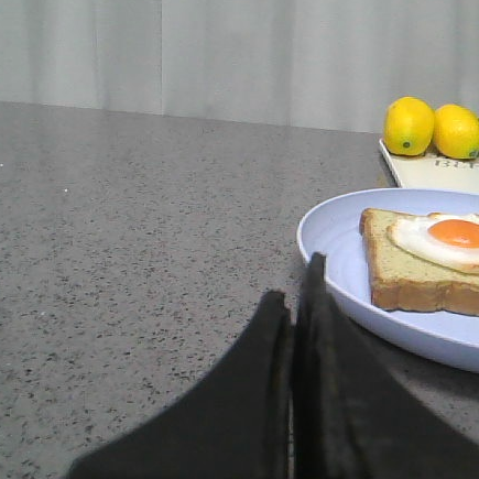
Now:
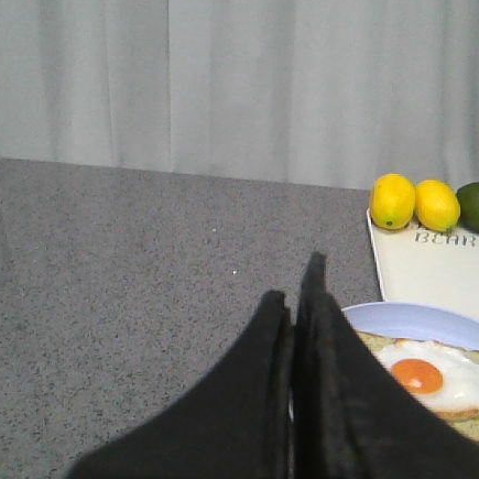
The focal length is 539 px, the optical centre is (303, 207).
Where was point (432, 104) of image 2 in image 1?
[446, 32]
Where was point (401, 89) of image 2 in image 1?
[413, 16]
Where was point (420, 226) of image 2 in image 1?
[438, 155]
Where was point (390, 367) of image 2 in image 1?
[427, 229]
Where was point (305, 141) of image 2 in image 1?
[309, 77]
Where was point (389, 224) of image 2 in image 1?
[406, 146]
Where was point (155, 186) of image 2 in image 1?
[145, 125]
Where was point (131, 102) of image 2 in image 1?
[119, 35]
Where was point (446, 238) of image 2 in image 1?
[469, 164]
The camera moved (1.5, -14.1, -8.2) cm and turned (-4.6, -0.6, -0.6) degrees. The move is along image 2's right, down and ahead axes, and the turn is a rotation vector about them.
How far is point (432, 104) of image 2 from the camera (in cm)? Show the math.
Same point in image 1: (446, 32)
Lens distortion: small
Without the rotation = (446, 32) rotated by (4.6, 0.6, 0.6) degrees = (459, -16)
Disparity in y = -16 − 104 = -120 px
Pixels from centre = -16 − 207 = -223 px
Depth = (focal length × move down − pixels from centre × move ahead) / disparity = (539 × (-14.1) − (-223) × (-8.2)) / (-120) = (-7599.9 − 1828.6) / (-120) = -9428.5 / (-120) = 78.6 cm
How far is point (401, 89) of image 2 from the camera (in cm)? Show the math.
Same point in image 1: (413, 16)
Lens distortion: small
Without the rotation = (413, 16) rotated by (4.6, 0.6, 0.6) degrees = (425, -33)
Disparity in y = -33 − 89 = -122 px
Pixels from centre = -33 − 207 = -240 px
Depth = (focal length × move down − pixels from centre × move ahead) / disparity = (539 × (-14.1) − (-240) × (-8.2)) / (-122) = (-7599.9 − 1968) / (-122) = -9567.9 / (-122) = 78.4 cm
